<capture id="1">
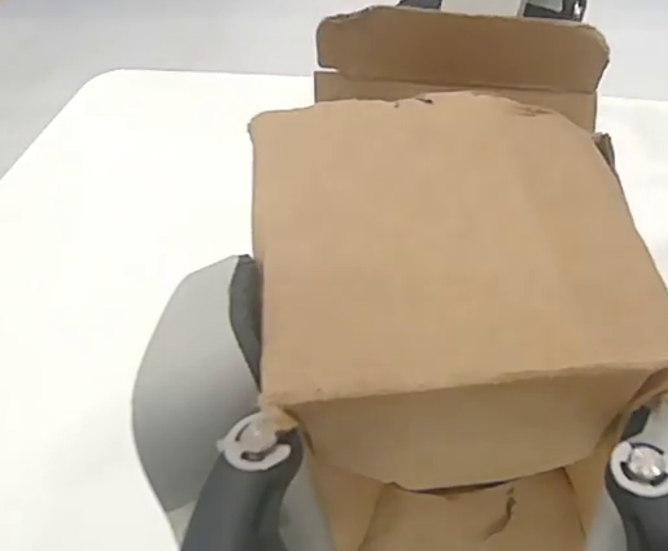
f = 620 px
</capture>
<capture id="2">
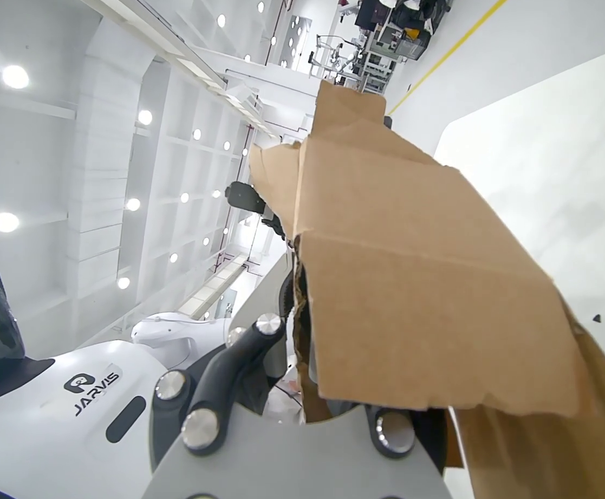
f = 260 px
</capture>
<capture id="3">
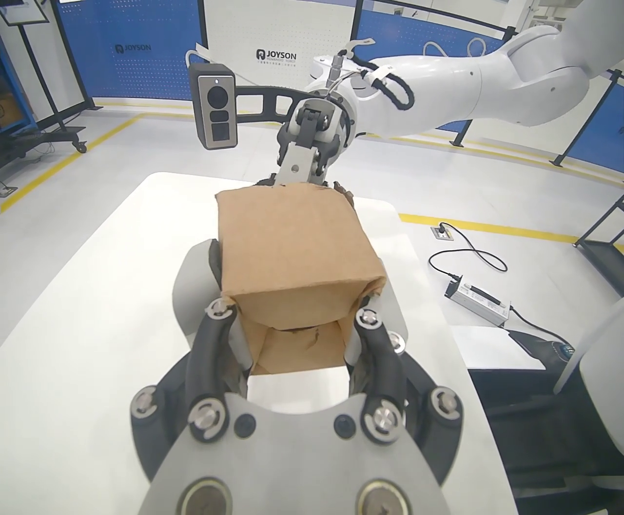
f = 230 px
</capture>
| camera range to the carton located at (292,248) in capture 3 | 105 mm |
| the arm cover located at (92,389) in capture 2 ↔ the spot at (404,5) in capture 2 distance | 3331 mm |
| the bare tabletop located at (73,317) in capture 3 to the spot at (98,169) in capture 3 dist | 2011 mm |
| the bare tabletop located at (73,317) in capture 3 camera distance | 286 mm |
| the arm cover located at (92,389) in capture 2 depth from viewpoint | 327 mm |
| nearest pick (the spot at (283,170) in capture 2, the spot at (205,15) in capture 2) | The spot at (283,170) in capture 2 |
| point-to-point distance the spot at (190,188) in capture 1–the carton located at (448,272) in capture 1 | 396 mm |
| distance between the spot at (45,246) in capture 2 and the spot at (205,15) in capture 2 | 4442 mm |
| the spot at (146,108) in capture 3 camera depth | 2691 mm |
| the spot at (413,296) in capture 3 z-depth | 388 mm |
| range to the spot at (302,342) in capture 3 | 125 mm |
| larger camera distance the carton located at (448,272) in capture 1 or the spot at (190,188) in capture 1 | The spot at (190,188) in capture 1 |
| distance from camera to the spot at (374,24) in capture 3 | 2042 mm |
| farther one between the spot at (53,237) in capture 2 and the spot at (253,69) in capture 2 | The spot at (253,69) in capture 2 |
